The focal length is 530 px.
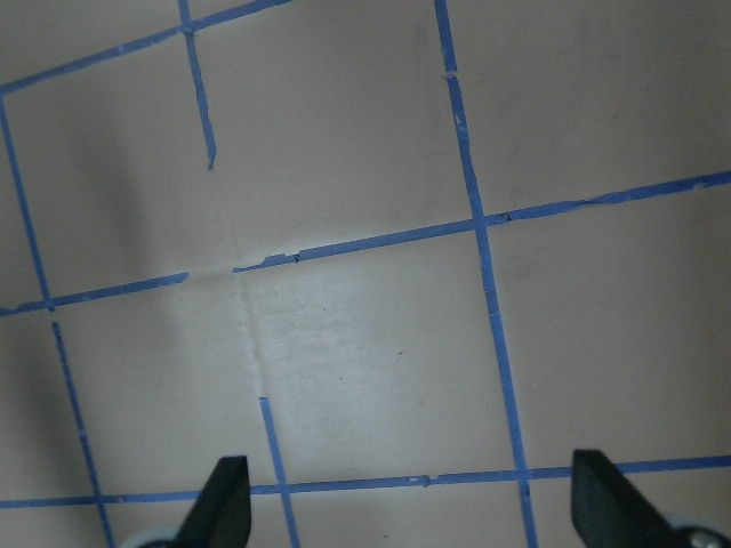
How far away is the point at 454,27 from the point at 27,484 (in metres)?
0.711

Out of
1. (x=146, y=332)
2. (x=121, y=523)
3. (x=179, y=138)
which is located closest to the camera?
(x=179, y=138)

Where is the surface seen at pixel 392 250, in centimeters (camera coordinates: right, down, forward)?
(2.3, -2.2, 50.1)

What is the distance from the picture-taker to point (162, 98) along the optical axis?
0.538 metres

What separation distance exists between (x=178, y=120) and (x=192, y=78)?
44 mm

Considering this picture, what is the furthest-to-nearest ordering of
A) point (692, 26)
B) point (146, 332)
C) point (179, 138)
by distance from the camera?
point (146, 332)
point (179, 138)
point (692, 26)

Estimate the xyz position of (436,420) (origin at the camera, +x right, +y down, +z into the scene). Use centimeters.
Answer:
(6.6, 14.1, 51.2)

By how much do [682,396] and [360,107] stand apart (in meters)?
0.381

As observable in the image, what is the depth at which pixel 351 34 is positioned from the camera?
1.589ft

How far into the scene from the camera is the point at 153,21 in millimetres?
530

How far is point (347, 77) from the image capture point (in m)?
0.490

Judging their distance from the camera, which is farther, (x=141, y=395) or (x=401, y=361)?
(x=141, y=395)

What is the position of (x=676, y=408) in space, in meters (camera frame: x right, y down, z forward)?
(0.267, 0.116, 0.458)

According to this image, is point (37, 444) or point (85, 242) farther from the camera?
point (37, 444)

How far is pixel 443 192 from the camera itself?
0.482 m

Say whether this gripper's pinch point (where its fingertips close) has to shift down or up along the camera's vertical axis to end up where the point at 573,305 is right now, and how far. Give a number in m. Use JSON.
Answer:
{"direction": "up", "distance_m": 0.030}

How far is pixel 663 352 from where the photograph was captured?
45.5cm

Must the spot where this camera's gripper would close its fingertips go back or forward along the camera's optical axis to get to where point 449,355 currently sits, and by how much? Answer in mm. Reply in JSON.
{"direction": "forward", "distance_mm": 341}

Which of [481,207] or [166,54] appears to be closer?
[481,207]

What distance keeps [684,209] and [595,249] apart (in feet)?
0.248

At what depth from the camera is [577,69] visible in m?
0.443

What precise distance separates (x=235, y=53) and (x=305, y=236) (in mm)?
189

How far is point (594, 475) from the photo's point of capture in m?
0.130

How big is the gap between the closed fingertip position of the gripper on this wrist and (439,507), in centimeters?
40.6

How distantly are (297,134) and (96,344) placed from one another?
33.1 cm

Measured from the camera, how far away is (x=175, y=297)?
22.20 inches

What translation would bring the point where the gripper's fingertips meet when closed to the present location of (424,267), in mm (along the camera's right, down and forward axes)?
(41, -64, 336)
